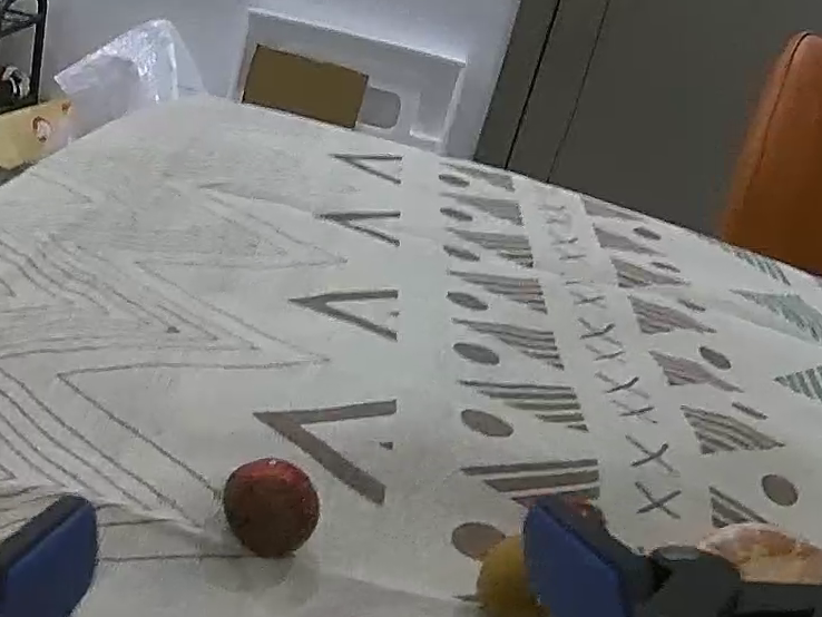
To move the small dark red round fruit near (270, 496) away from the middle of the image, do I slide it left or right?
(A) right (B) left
B
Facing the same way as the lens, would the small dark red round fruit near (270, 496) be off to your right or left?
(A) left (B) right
A
